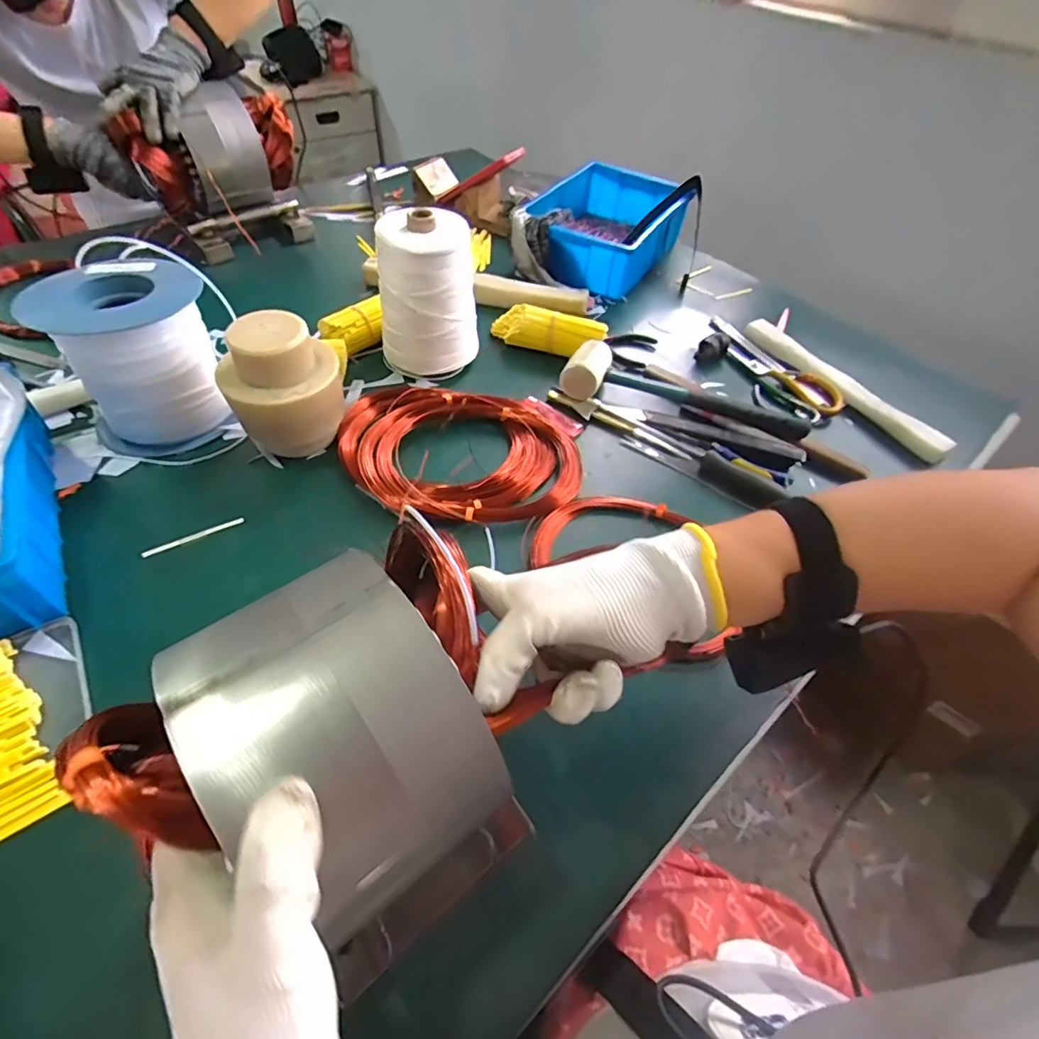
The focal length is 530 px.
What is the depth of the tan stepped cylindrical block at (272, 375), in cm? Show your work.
Edges: (280, 309), (280, 457)
True size ~ 14.9 cm
Size in the image = 457 - 309 = 148 px
Depth = focal length * true size / size in the image = 530 * 14.9 / 148 = 53.4 cm
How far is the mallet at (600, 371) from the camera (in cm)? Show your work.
Edges: (559, 377), (809, 426)
True size ~ 30.7 cm
Size in the image = sqrt((809 - 559)**2 + (426 - 377)**2) = 255 px
Depth = focal length * true size / size in the image = 530 * 30.7 / 255 = 63.8 cm
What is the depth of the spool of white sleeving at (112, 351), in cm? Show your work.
Edges: (11, 314), (201, 314)
True size ~ 19.6 cm
Size in the image = 201 - 11 = 190 px
Depth = focal length * true size / size in the image = 530 * 19.6 / 190 = 54.7 cm
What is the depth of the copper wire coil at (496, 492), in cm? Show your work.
Edges: (337, 440), (582, 476)
True size ~ 26.1 cm
Size in the image = sqrt((582 - 337)**2 + (476 - 440)**2) = 248 px
Depth = focal length * true size / size in the image = 530 * 26.1 / 248 = 55.8 cm
